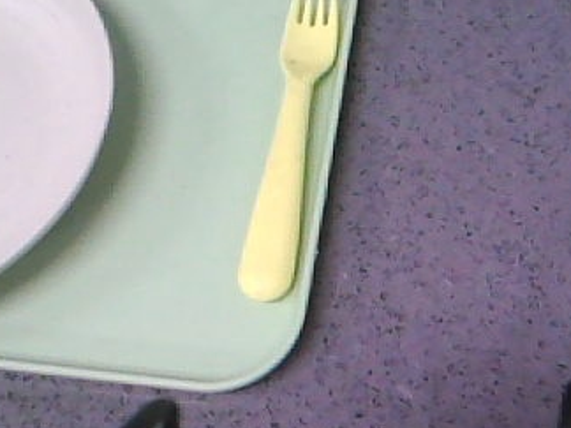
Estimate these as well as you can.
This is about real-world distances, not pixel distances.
Straight-line distance, point <108, 147> to point <333, 99>: 10.0 cm.
The distance from the camera to point <480, 397> is 32.6 cm.
Along the camera's viewing axis, point <494, 249> is 35.2 cm out.
Point <108, 147> lies at roughly 38.7 cm from the camera.
